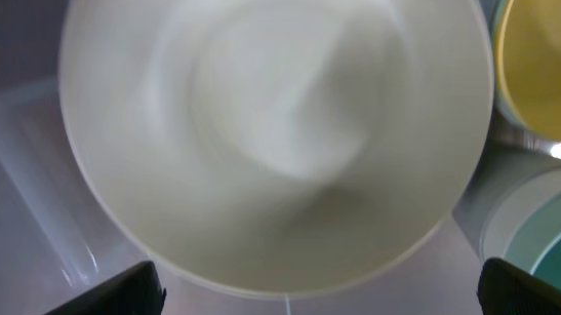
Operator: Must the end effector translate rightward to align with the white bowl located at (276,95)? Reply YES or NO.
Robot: NO
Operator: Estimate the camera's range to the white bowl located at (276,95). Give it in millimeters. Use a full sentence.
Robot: The distance between the camera and the white bowl located at (276,95) comes out to 202mm.
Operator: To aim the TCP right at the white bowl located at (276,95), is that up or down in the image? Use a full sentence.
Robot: In the wrist camera frame, the gripper points at the white bowl located at (276,95) by going up.
